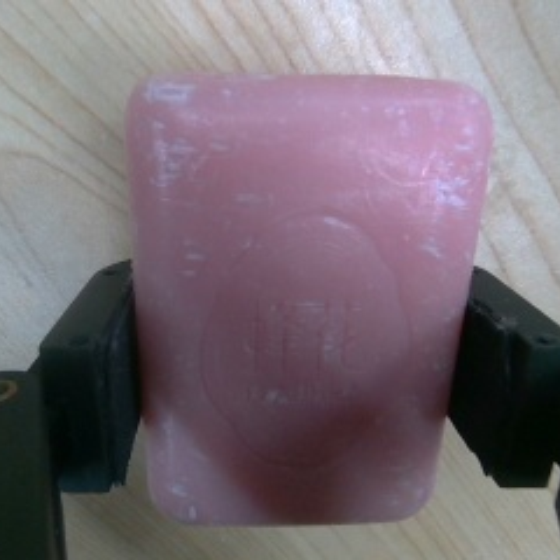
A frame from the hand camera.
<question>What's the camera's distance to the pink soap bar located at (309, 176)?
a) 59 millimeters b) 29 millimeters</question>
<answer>a)</answer>
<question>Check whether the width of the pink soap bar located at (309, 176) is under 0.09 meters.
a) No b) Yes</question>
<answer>b)</answer>
